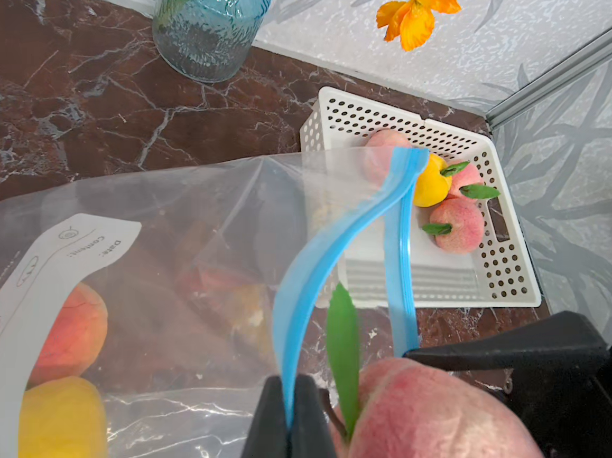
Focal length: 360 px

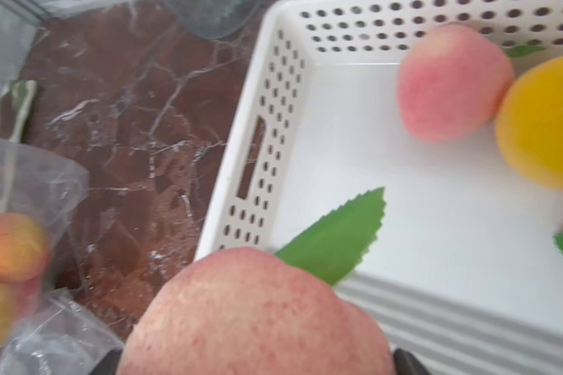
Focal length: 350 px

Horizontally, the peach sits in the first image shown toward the right.
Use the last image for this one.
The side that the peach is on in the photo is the right.
